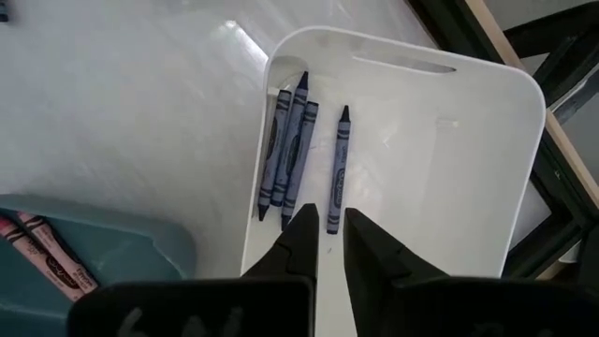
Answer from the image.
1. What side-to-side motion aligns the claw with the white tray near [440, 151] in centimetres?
right: 9.0cm
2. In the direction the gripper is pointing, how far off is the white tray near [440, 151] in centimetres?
11.2cm
